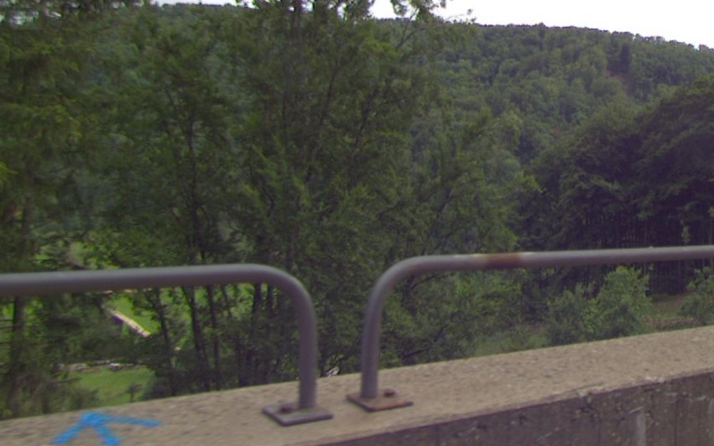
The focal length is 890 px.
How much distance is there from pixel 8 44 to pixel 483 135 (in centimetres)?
1198

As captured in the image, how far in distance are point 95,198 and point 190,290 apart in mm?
3807

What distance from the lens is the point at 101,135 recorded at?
23.0 meters

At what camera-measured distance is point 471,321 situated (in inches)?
808

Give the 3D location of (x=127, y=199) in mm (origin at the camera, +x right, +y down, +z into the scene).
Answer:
(-4790, -508, 20442)

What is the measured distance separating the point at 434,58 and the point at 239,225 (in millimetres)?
6453

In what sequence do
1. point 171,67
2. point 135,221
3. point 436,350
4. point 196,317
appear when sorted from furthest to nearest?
point 436,350 → point 196,317 → point 171,67 → point 135,221

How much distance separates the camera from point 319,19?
21.9 meters

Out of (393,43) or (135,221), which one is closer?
(135,221)

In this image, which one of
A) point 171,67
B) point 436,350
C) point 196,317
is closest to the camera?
point 171,67

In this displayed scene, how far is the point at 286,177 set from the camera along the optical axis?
67.9ft

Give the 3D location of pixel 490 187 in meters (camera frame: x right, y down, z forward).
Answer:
(3.41, -0.88, 22.58)

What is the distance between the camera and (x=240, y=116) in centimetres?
2312

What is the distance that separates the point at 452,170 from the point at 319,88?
454 centimetres

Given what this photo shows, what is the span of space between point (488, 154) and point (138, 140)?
9029 millimetres

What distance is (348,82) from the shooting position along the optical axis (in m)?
20.7

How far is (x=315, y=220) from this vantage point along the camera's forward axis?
20.0 metres

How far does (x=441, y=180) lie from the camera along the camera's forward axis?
23.1 m

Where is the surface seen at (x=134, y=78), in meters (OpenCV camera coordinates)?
(-5.38, -3.48, 23.49)

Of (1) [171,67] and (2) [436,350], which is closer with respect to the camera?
(1) [171,67]

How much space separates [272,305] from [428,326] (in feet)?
12.0

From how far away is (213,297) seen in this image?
24154 millimetres

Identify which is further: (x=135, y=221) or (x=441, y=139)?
(x=441, y=139)
